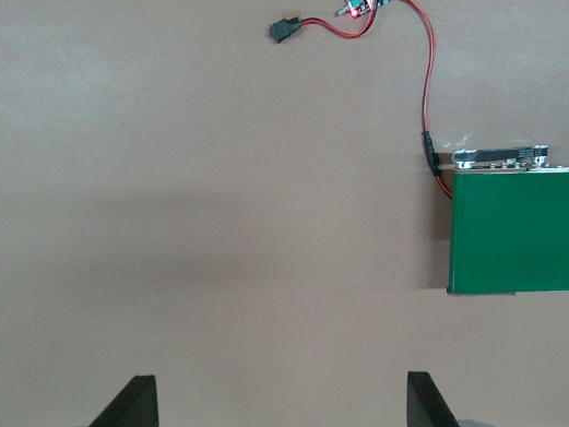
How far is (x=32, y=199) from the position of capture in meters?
0.605

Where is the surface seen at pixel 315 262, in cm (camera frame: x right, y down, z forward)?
(4.3, 6.9, 59.1)

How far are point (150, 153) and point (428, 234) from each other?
390 mm

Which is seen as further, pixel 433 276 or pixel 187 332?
pixel 187 332

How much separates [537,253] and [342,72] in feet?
1.069

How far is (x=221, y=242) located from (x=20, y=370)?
0.387 meters

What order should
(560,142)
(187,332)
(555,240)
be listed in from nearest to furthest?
(555,240)
(560,142)
(187,332)

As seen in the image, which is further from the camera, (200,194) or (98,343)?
(98,343)

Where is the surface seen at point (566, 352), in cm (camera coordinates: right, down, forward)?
(41.4, 20.4, 58.8)

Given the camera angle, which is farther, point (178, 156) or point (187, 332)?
point (187, 332)

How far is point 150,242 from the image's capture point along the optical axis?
1.984ft

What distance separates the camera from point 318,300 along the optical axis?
1.980ft

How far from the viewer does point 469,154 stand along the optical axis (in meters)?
0.474

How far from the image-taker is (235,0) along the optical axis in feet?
1.714

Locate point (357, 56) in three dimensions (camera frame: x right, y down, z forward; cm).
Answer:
(9.1, -19.5, 52.4)

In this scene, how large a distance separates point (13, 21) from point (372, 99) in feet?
1.506

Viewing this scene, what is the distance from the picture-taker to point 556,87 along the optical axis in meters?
0.510

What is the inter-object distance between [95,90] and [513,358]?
69.2 centimetres

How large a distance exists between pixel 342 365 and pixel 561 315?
325 millimetres

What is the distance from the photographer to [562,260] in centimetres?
48.5

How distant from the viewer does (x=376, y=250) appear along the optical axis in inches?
22.79

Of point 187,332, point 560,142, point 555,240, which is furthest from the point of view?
point 187,332

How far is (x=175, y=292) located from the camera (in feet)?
2.032
